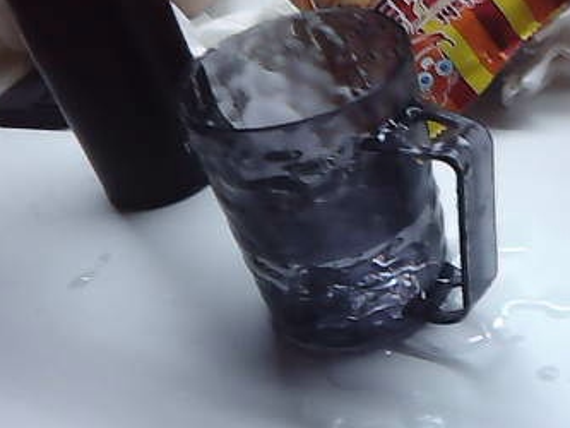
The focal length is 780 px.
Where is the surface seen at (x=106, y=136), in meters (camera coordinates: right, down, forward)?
(-0.080, -0.036, 0.366)

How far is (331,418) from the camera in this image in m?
0.26

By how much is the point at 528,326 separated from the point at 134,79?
0.20 meters

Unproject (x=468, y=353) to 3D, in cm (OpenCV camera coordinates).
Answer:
(6.2, 4.7, 25.9)

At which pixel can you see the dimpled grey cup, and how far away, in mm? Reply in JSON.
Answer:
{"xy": [324, 180], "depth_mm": 228}

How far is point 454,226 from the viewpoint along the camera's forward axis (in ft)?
1.02

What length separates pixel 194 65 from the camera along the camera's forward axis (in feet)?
0.86

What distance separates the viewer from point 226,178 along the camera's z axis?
240 millimetres

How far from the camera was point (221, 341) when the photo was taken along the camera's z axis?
299 mm

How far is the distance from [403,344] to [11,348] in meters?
0.16

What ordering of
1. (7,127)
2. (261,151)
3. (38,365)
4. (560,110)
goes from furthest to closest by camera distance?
(7,127) > (560,110) > (38,365) > (261,151)

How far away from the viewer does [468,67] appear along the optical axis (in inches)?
13.94

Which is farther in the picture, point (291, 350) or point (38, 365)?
point (38, 365)

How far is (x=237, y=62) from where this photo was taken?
0.27 m

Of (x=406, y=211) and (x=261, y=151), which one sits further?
(x=406, y=211)

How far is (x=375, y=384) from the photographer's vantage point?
0.26m

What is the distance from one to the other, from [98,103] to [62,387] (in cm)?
12.4

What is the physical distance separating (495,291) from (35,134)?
316 mm
